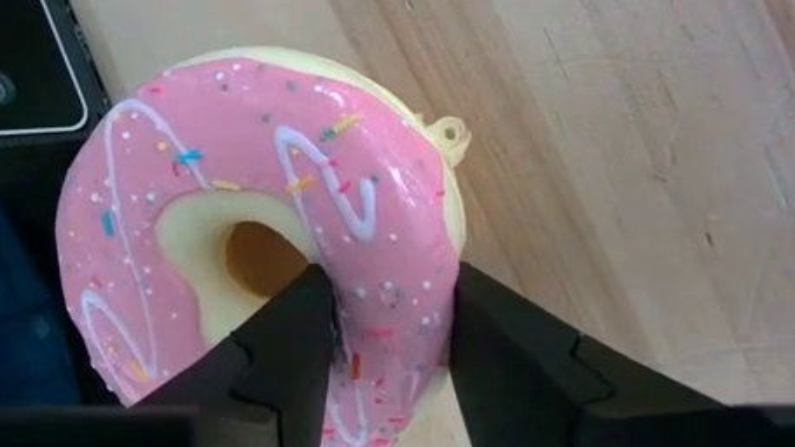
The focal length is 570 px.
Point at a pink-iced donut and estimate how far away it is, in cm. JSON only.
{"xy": [261, 138], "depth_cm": 9.7}
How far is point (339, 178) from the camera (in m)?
0.094
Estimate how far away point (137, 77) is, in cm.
14.5
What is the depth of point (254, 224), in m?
0.116
